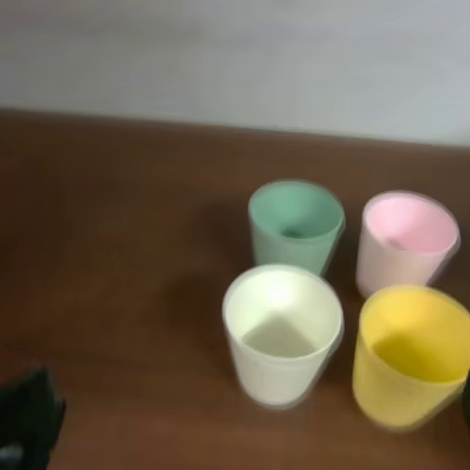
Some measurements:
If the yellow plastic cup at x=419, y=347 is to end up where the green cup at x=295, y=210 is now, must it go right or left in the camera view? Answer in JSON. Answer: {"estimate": "left"}
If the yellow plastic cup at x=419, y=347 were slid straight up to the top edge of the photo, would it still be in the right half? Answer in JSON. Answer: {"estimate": "yes"}
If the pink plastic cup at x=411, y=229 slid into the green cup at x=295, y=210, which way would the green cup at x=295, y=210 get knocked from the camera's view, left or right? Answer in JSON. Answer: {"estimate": "left"}
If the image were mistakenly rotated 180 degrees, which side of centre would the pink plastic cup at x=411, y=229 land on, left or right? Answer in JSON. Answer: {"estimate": "left"}
